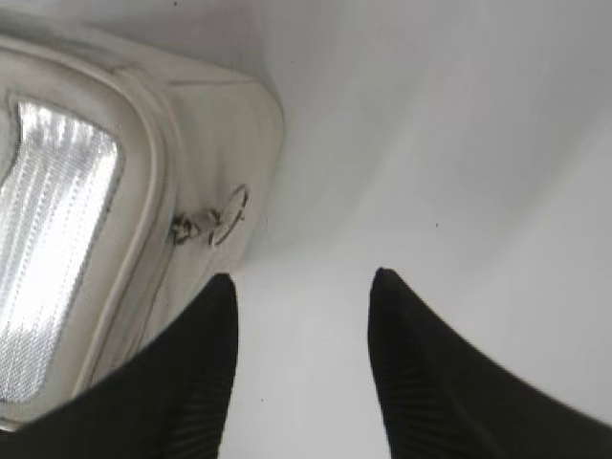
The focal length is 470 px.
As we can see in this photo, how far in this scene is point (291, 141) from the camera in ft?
0.906

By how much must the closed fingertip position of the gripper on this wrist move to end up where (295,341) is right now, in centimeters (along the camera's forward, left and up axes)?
(18.3, 0.7, -5.9)

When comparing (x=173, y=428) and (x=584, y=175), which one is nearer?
(x=173, y=428)

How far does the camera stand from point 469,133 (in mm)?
253

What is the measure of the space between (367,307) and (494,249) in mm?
81

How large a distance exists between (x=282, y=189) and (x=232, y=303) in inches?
6.94

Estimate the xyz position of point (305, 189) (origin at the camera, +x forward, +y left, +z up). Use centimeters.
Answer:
(28.1, 0.2, 1.3)

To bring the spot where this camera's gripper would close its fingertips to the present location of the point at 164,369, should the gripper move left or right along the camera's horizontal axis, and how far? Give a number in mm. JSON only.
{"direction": "left", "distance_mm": 22}

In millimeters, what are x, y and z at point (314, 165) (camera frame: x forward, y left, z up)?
(276, -4, 27)

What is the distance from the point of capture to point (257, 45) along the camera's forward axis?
0.883ft

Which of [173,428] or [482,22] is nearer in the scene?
[173,428]

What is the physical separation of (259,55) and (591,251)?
21.1 centimetres

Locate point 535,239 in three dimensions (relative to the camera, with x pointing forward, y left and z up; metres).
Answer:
(0.257, -0.124, -0.015)

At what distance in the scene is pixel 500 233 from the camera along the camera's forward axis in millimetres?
261

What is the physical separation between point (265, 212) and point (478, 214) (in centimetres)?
12.4

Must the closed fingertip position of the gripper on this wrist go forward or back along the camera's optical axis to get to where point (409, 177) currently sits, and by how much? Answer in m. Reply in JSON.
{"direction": "forward", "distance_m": 0.144}

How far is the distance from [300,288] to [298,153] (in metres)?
0.085

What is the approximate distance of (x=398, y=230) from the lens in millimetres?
273

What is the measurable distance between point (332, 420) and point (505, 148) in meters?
0.201

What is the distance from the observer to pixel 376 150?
0.874ft

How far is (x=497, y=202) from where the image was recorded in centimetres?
25.7

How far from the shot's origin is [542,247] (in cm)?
25.7

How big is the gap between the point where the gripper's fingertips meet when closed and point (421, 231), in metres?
0.164

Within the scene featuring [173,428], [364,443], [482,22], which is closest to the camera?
[173,428]

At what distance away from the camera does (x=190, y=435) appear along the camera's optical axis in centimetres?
7.8

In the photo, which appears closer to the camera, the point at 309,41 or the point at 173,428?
the point at 173,428

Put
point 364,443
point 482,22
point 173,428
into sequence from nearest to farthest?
point 173,428
point 482,22
point 364,443
